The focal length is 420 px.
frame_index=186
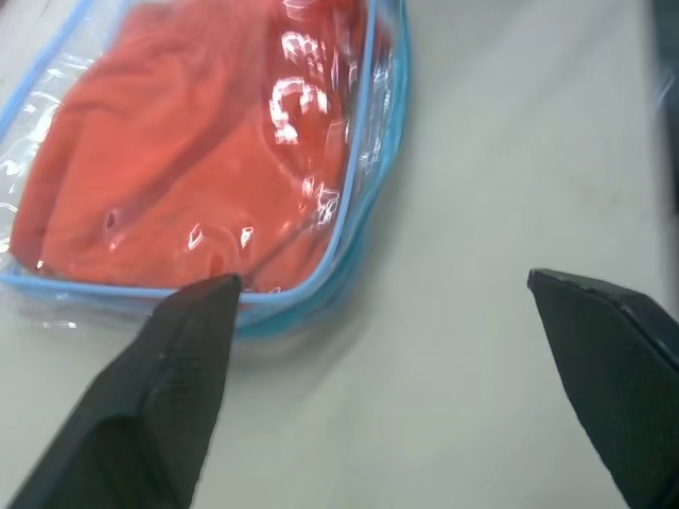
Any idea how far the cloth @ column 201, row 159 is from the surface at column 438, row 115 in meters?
Around 0.12 m, point to point.
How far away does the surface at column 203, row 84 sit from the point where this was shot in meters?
Close to 0.22 m.
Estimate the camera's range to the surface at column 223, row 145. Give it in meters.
The camera is 0.21 m from the surface at column 223, row 145.
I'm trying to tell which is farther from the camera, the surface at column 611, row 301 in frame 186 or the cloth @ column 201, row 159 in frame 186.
The cloth @ column 201, row 159 in frame 186.
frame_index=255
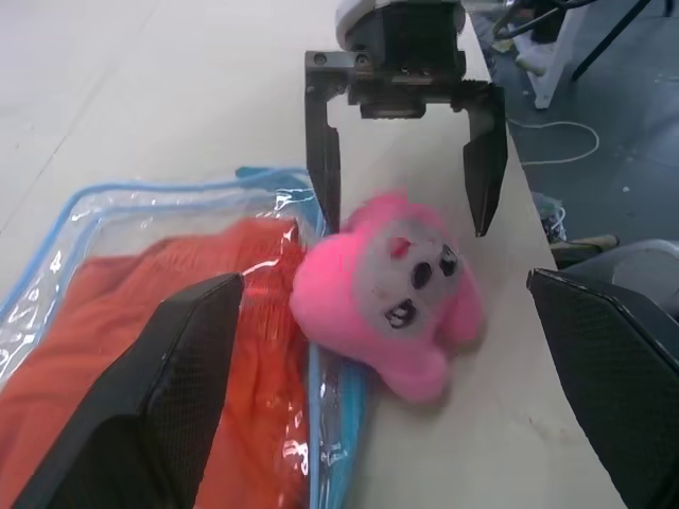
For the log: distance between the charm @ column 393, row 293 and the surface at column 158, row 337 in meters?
Straight line: 0.12 m.
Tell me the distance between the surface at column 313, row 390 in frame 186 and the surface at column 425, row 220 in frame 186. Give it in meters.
roughly 0.09 m
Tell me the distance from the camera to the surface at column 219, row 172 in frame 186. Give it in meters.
0.20 m.
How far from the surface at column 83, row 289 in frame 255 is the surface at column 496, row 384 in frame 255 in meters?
About 0.24 m, straight-line.
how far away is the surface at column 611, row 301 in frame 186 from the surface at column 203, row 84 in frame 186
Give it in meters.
Estimated: 0.22 m.
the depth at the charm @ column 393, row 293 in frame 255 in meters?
0.18 m, roughly.
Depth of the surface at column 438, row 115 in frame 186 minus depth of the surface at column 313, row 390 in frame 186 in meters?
Roughly 0.04 m farther from the camera.
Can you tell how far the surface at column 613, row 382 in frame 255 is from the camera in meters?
It's 0.07 m away.
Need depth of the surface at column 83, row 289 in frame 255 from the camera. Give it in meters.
About 0.25 m.
